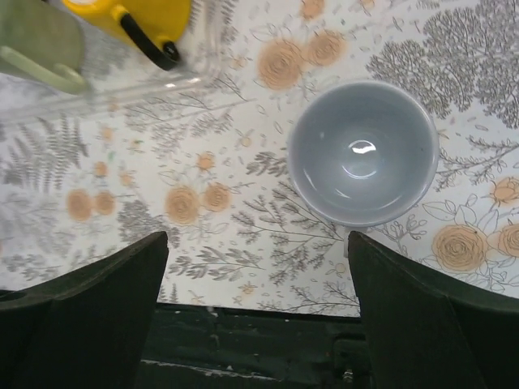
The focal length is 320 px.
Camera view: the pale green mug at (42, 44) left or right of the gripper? left
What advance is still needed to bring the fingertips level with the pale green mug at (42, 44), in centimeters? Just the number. 24.6
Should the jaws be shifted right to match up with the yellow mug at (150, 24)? no
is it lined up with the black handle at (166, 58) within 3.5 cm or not no
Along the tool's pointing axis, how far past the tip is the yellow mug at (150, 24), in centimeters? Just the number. 22.1
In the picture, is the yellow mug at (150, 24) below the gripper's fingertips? no
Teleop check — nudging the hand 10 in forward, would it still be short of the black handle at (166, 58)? no
